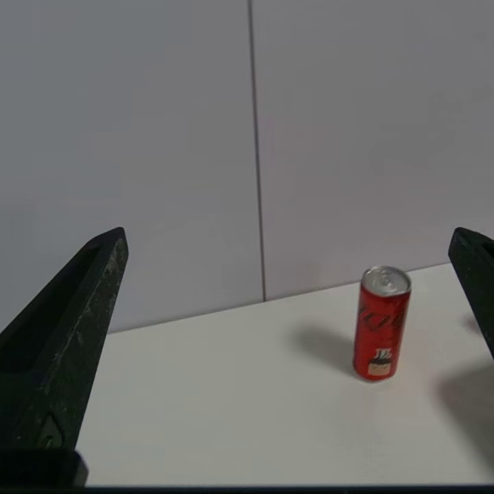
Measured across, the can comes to 5.1 centimeters.
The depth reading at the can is 48.1 centimeters.
